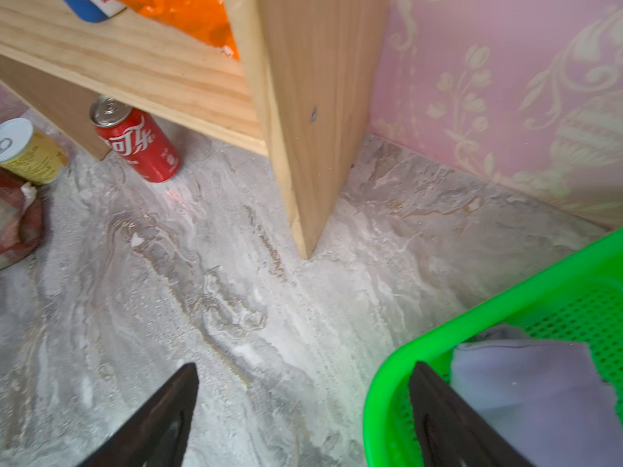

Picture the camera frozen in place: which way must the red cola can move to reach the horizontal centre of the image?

right

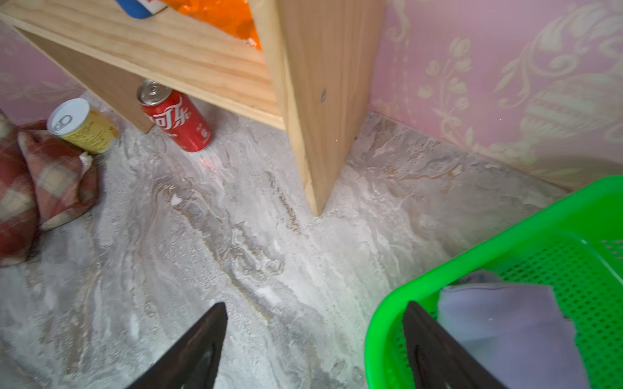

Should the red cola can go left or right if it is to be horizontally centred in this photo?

right

